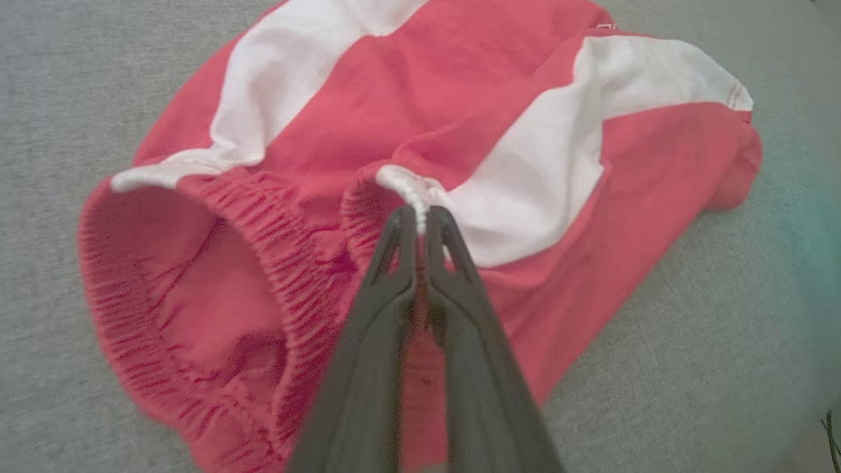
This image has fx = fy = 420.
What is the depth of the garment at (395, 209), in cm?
15.3
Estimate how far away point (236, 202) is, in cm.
11.3
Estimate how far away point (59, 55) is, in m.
0.15
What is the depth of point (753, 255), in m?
0.24
